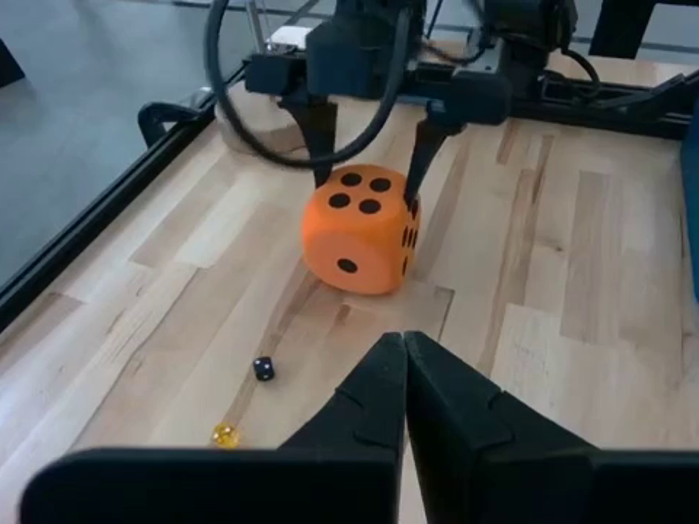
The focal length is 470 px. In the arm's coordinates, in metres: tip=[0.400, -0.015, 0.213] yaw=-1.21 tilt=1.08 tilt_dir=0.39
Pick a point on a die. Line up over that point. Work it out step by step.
Die: at (360, 230)
Where the gripper would land: below the picture
Error right in the picture ≈ -0.019 m
Error up in the picture ≈ 0.190 m
Picture right, in the arm's axes = (cos(yaw), sin(yaw)) = (cos(-1.21), sin(-1.21)) = (0.353, -0.936)
Picture up, in the arm's axes = (-sin(yaw), cos(yaw)) = (0.936, 0.353)
Move = error right × picture right + error up × picture up = -0.019 × (0.353, -0.936) + 0.190 × (0.936, 0.353) = (0.171, 0.085) m
New position = tip + move = (0.400, -0.015) + (0.171, 0.085) = (0.571, 0.070) m
Length of the move = √(0.171² + 0.085²) = 0.191 m
Already lined up (within 0.02 m)? 0.191 ≥ 0.02, so no
